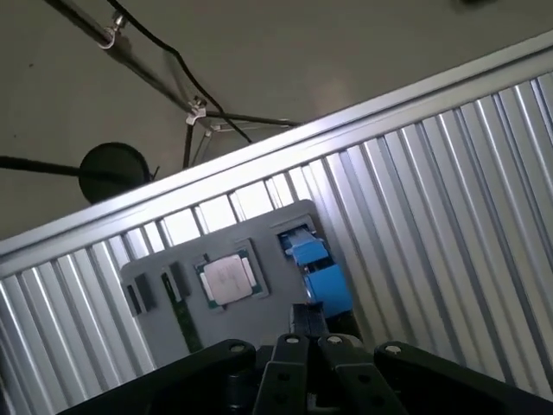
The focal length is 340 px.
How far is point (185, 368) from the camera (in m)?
0.101
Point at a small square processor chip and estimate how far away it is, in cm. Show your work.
Pixel: (230, 278)
Edge pixels: (204, 289), (252, 270)
Span in the image = √((252 - 204)² + (289 - 270)²) = 52 px
True span ≈ 5.0 cm
Depth = focal length · true span / span in the image = 340 · 5.0 / 52 = 32.7 cm
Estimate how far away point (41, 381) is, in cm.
35.1
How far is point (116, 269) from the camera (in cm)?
34.8
